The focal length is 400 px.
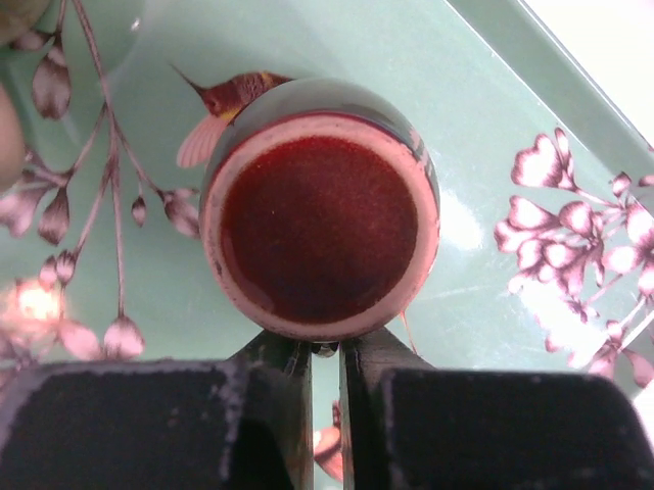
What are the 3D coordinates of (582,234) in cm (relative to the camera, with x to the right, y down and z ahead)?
(12.0, -0.6, 19.0)

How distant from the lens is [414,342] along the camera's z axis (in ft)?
0.640

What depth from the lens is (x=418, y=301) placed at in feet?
0.618

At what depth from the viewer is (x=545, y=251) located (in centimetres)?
19.0

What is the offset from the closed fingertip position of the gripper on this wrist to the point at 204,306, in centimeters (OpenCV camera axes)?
(-5.4, 0.9, 2.6)

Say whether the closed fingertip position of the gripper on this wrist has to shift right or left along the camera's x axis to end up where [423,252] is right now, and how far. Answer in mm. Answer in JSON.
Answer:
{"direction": "right", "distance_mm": 21}

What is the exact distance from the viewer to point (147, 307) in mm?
172

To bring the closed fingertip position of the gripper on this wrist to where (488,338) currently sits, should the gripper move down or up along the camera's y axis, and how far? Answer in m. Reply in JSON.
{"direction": "down", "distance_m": 0.029}

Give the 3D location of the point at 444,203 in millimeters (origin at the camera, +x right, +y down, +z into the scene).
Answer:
(49, -19, 175)

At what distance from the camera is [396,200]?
8.2 cm

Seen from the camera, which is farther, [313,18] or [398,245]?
[313,18]

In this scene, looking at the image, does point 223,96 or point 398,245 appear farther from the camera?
point 223,96

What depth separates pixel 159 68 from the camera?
0.477 feet

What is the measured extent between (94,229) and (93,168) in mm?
24

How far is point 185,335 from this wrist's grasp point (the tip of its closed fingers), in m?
0.074

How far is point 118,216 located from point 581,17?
0.658ft

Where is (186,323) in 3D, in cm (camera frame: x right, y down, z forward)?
(-6.4, 3.3, 17.6)

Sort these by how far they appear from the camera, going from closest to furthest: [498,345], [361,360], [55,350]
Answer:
[361,360]
[55,350]
[498,345]

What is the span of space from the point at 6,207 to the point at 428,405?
18.2 centimetres

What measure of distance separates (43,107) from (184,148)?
5.1 cm

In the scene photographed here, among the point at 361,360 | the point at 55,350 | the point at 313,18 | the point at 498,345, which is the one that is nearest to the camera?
the point at 361,360

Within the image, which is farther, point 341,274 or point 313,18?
point 313,18

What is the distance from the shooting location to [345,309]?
0.088 m

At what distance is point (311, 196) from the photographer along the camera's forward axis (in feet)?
0.266

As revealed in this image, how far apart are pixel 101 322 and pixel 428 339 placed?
149mm

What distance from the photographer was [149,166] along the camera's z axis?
155 mm

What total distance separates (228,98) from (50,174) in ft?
0.243
